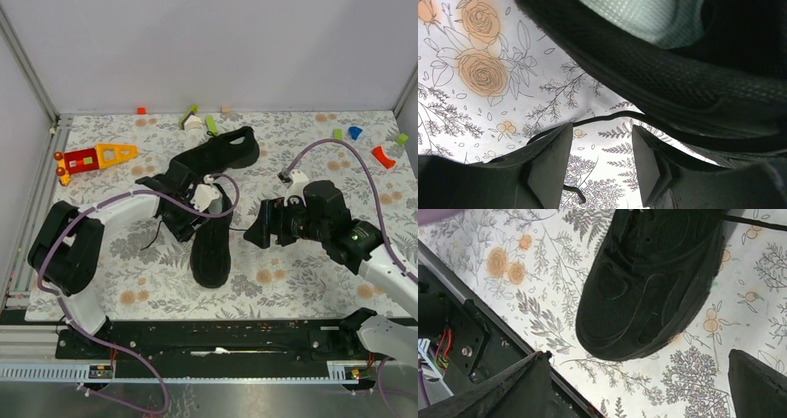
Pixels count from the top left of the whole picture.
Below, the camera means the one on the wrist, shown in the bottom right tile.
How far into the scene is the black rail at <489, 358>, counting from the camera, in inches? 19.2 in
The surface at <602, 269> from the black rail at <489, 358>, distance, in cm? 25.8 cm
